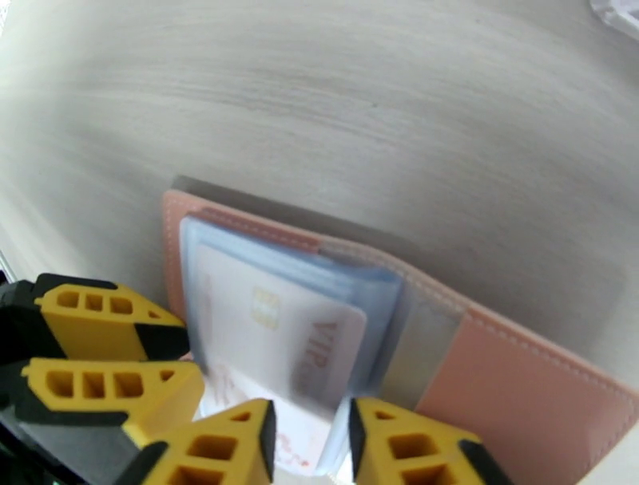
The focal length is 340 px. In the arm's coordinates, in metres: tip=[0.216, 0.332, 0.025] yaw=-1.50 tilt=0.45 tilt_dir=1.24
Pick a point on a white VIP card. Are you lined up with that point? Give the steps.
White VIP card: pixel (287, 336)
Spot straight below the gripper: (329, 408)
Offset right in the image ≈ -0.013 m
Offset up in the image ≈ 0.024 m
Image right, in the arm's axes = (cos(yaw), sin(yaw)) = (cos(-1.50), sin(-1.50)) = (0.071, -0.997)
Image up, in the arm's axes = (-sin(yaw), cos(yaw)) = (0.997, 0.071)
Move = offset right × image right + offset up × image up = -0.013 × (0.071, -0.997) + 0.024 × (0.997, 0.071) = (0.023, 0.015) m
Target = tip + move = (0.216, 0.332) + (0.023, 0.015) = (0.239, 0.347) m
Length of the move = √(0.023² + 0.015²) = 0.027 m
Lined up (within 0.02 m)? 0.027 ≥ 0.02, so no
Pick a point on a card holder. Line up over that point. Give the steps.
Card holder: pixel (469, 368)
Spot straight below the gripper: (329, 408)
Offset right in the image ≈ 0.037 m
Offset up in the image ≈ 0.022 m
Image right, in the arm's axes = (cos(yaw), sin(yaw)) = (cos(-1.50), sin(-1.50)) = (0.071, -0.997)
Image up, in the arm's axes = (-sin(yaw), cos(yaw)) = (0.997, 0.071)
Move = offset right × image right + offset up × image up = 0.037 × (0.071, -0.997) + 0.022 × (0.997, 0.071) = (0.025, -0.035) m
Target = tip + move = (0.216, 0.332) + (0.025, -0.035) = (0.241, 0.297) m
Length of the move = √(0.025² + (-0.035)²) = 0.043 m
Lined up already (within 0.02 m)? 0.043 ≥ 0.02, so no
